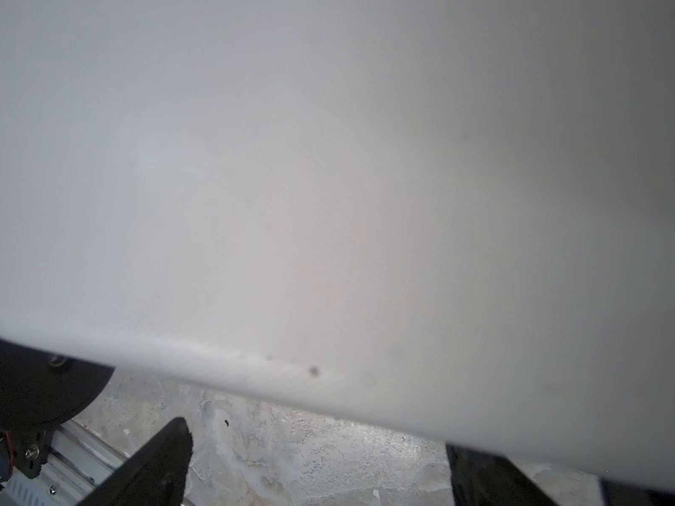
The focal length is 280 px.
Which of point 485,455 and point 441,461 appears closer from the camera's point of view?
point 485,455

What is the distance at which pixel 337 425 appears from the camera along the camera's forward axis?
0.245 m

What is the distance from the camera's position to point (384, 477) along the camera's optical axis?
23.3 centimetres

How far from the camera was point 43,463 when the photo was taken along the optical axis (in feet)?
0.999

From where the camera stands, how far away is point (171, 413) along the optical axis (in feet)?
0.920

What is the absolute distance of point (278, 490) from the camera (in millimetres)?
250

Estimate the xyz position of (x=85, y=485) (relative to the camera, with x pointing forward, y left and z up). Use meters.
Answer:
(0.294, 0.301, -0.260)

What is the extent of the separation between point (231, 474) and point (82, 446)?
20.7 centimetres

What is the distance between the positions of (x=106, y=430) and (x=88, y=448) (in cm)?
3.6

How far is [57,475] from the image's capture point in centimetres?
30.3

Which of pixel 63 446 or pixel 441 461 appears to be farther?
pixel 63 446

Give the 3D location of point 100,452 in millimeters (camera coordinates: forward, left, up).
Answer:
(295, 279, -220)

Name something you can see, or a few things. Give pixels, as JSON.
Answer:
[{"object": "white shell", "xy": [316, 197]}]

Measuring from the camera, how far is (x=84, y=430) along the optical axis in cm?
30.3

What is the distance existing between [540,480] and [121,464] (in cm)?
40.8

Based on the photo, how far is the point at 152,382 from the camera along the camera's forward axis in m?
0.288
